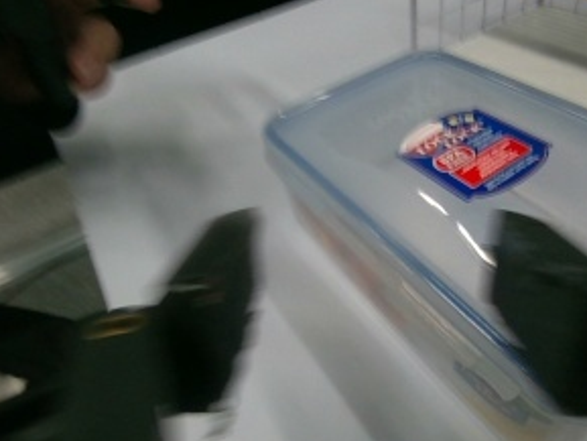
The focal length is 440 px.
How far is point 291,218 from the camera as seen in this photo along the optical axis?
0.893 feet

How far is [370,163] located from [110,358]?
14.4 cm

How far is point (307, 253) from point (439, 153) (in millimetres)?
98

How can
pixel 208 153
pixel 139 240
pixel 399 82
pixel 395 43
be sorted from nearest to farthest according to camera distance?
1. pixel 399 82
2. pixel 139 240
3. pixel 208 153
4. pixel 395 43

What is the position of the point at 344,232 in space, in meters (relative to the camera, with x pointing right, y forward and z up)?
(0.021, 0.181, -0.005)

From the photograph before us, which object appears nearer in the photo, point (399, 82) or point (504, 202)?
point (504, 202)

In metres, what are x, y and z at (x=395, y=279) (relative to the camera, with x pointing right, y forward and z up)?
(0.037, 0.158, -0.021)

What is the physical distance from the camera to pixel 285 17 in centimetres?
50.9

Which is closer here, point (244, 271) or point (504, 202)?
point (244, 271)

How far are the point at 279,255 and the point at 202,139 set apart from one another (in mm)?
147

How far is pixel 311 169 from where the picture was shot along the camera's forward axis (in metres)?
0.19

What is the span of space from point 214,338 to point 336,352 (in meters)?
0.14

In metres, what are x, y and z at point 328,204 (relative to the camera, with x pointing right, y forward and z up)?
(0.015, 0.182, 0.007)

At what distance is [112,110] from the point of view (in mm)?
418

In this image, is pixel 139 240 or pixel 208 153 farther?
pixel 208 153

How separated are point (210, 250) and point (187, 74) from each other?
0.40 meters

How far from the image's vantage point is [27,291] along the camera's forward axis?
1016 mm

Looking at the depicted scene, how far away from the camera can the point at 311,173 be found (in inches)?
7.52

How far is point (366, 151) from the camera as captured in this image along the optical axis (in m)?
0.20

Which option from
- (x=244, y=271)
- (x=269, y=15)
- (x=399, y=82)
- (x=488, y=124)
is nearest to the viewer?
(x=244, y=271)

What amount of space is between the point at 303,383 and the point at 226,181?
16.0cm

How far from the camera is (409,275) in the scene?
14.6 centimetres

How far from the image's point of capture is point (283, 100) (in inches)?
14.80
